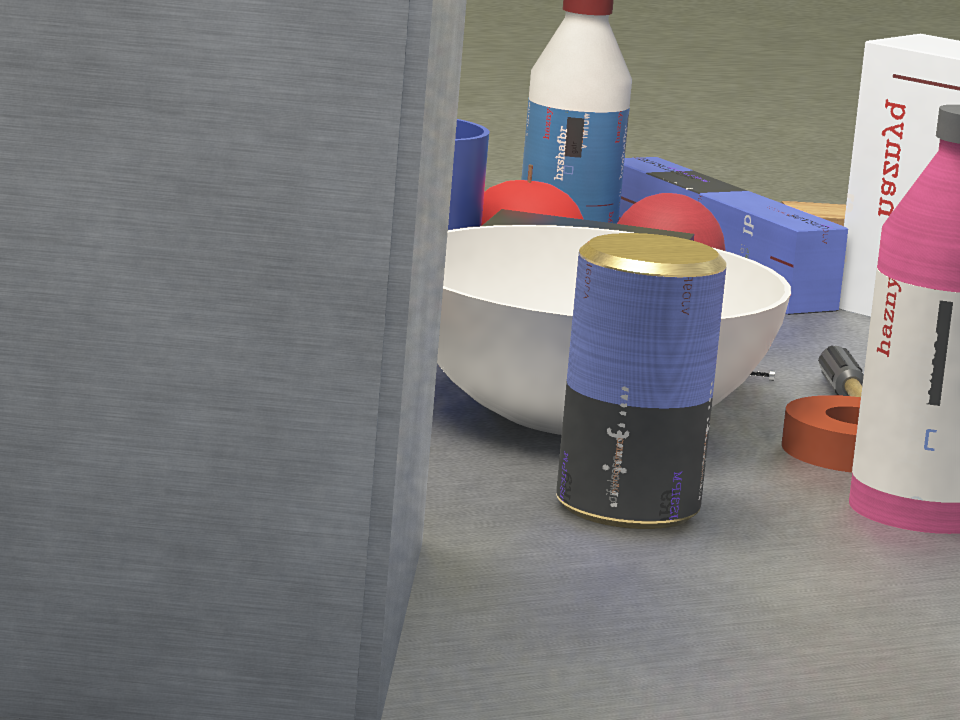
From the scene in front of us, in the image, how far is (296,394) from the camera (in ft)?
3.33

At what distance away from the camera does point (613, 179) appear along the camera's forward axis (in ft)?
5.82

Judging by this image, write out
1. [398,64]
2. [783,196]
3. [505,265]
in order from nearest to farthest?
1. [398,64]
2. [505,265]
3. [783,196]

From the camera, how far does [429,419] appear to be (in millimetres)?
1235

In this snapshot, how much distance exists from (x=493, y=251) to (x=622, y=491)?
273 mm

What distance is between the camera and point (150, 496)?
1.03 metres

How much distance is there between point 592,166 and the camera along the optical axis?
1.76 m

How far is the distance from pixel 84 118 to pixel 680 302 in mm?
373

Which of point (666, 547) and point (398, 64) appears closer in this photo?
point (398, 64)

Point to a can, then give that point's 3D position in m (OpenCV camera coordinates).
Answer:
(640,379), at (0.070, 0.009, 1.296)

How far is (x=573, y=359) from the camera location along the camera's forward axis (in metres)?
1.32

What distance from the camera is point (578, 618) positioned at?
1199 mm

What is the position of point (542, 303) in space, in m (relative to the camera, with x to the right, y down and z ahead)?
(0.033, -0.030, 1.558)

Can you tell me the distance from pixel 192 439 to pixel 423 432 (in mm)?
189

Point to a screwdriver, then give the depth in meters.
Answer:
(841,371), 1.554 meters

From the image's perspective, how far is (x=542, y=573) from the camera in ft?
4.10

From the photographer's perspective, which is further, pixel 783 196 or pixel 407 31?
pixel 783 196

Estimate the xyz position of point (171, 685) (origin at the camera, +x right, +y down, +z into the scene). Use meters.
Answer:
(-0.109, 0.115, 1.045)

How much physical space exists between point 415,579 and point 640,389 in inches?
5.61
